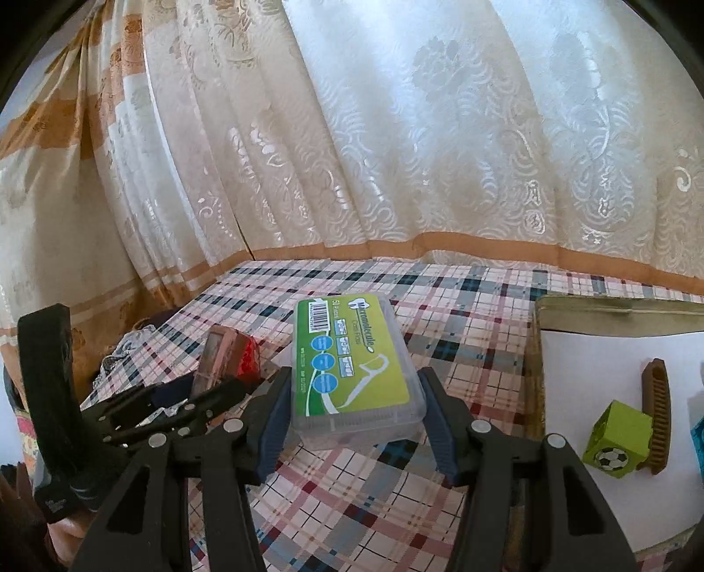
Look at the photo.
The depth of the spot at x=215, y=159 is 45.0 cm.
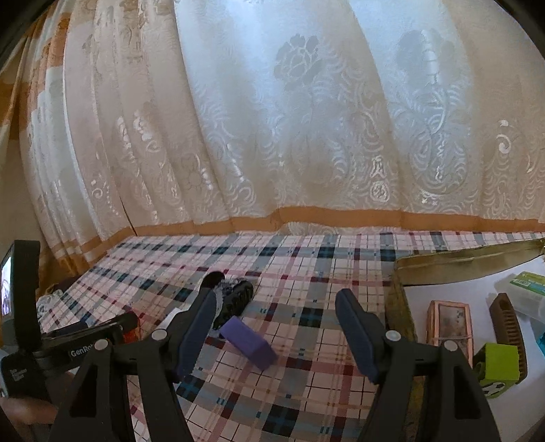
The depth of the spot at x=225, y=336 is 14.7 cm.
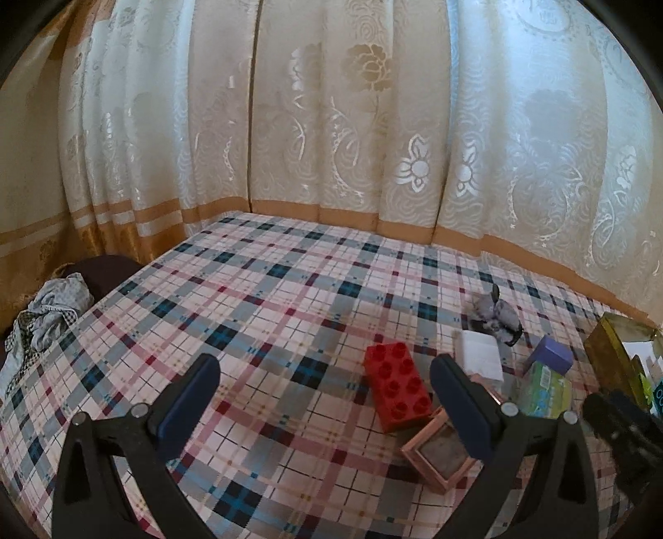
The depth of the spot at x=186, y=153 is 36.1 cm.
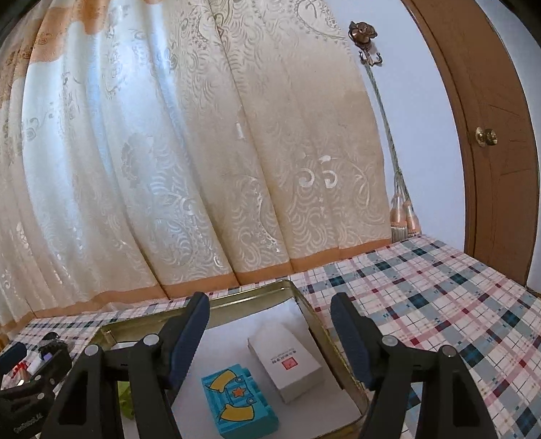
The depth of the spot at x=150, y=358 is 5.7 cm.
